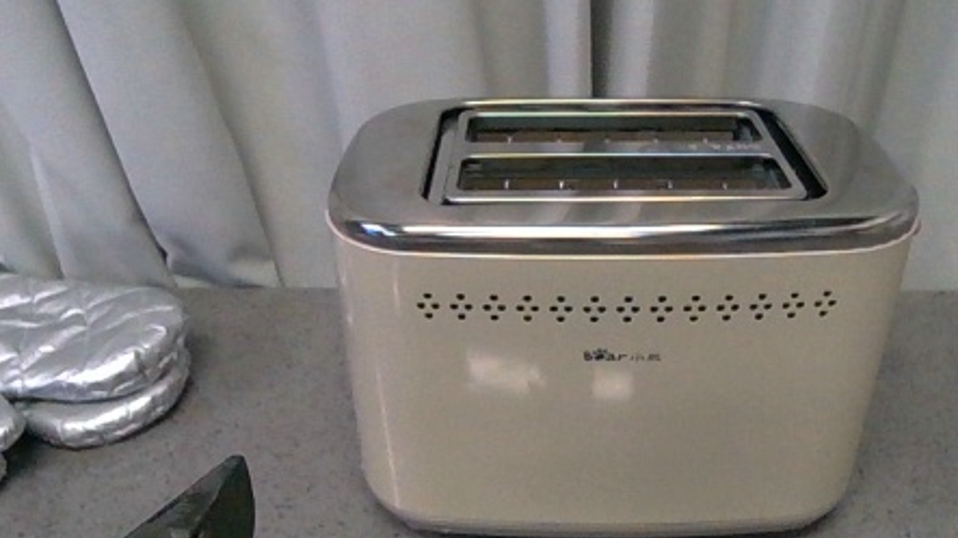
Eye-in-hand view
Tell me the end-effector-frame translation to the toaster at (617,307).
right 3.0 cm; down 10.9 cm; forward 21.6 cm
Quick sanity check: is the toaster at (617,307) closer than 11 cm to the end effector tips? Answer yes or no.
no
